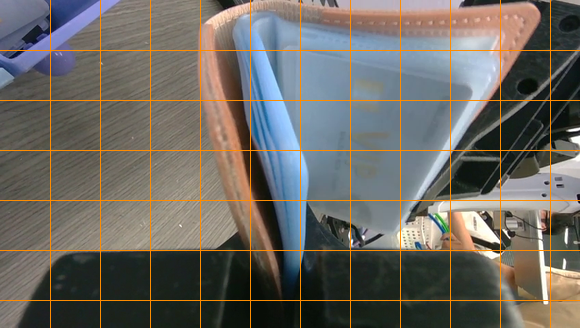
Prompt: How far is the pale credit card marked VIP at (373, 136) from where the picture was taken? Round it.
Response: 10 centimeters

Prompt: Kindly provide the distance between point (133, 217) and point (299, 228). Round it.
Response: 18 centimeters

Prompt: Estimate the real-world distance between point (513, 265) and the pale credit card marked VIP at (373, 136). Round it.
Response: 121 centimeters

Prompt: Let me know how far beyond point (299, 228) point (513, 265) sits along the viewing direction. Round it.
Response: 92 centimeters

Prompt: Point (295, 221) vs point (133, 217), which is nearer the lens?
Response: Point (295, 221)

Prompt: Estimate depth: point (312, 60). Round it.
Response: 9 centimeters

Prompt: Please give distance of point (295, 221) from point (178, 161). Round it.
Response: 20 centimeters

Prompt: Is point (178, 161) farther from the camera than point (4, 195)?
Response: Yes

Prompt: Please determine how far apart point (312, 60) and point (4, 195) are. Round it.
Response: 17 centimeters

